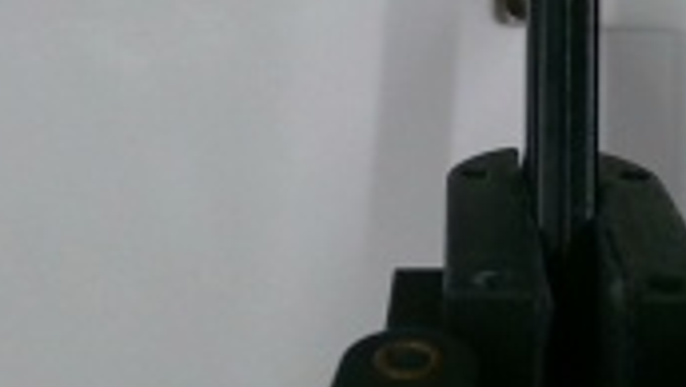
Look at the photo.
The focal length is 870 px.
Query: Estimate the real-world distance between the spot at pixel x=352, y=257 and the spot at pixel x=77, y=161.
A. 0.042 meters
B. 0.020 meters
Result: A. 0.042 meters
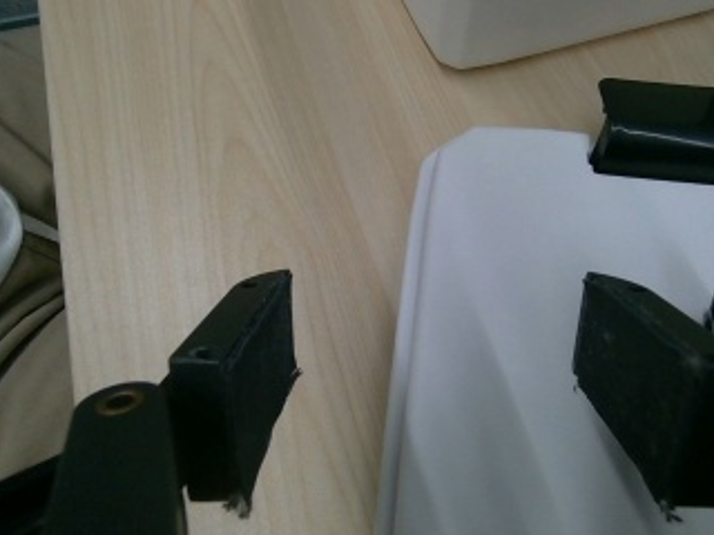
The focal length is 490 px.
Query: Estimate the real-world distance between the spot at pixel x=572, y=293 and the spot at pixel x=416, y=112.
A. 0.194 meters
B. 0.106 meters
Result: B. 0.106 meters
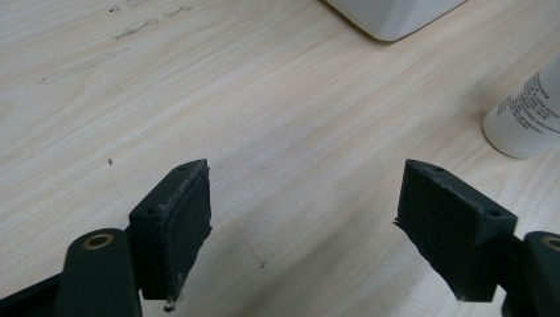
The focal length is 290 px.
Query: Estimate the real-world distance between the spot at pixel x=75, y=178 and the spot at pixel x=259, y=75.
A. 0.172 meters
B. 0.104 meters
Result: B. 0.104 meters
